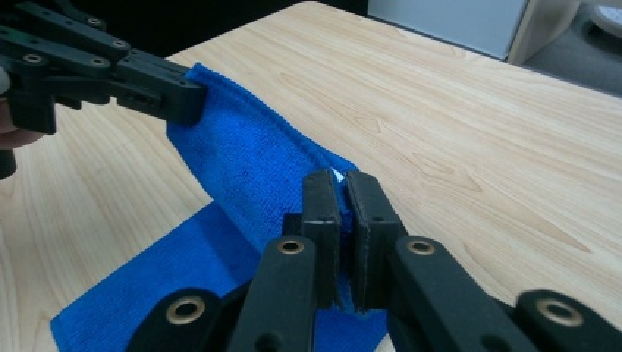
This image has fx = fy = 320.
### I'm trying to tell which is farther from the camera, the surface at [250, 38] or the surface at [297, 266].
The surface at [250, 38]

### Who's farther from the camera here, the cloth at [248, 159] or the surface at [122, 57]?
The surface at [122, 57]

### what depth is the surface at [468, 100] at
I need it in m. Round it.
0.32 m

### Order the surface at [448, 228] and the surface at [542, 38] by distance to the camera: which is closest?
The surface at [448, 228]

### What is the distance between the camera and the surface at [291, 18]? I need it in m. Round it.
0.49 m

